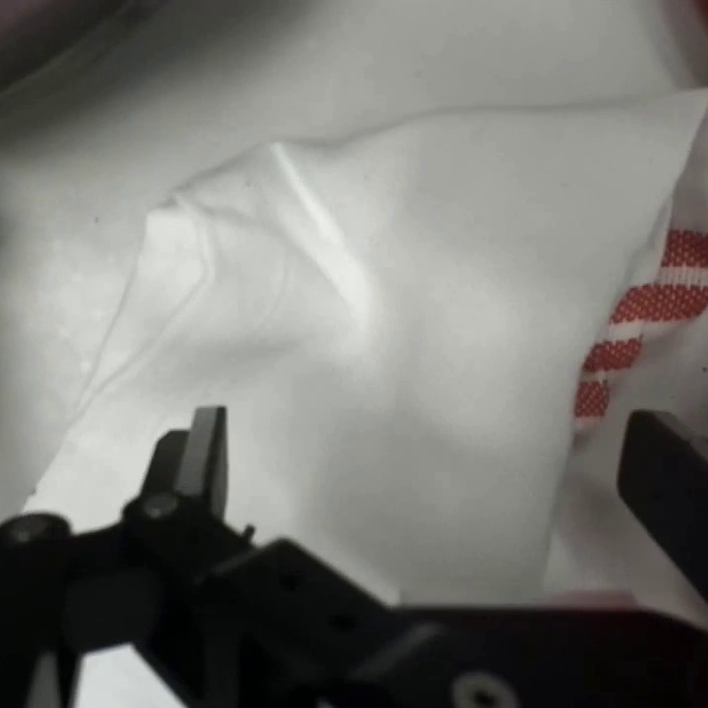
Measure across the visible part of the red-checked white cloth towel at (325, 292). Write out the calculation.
Physical size ≈ 14.7 cm
Edges: (143, 251), (633, 363)
Apparent size = sqrt((633 - 143)^2 + (363 - 251)^2) = 503 px
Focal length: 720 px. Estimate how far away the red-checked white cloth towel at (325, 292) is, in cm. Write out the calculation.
Distance = focal length * physical size / apparent size = 720 * 14.7 / 503 = 21.0 cm
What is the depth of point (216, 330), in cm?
21.0
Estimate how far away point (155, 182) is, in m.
0.21
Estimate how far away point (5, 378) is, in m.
0.22
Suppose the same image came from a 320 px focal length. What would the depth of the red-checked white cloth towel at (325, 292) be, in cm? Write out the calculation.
Distance = focal length * physical size / apparent size = 320 * 14.7 / 503 = 9.4 cm
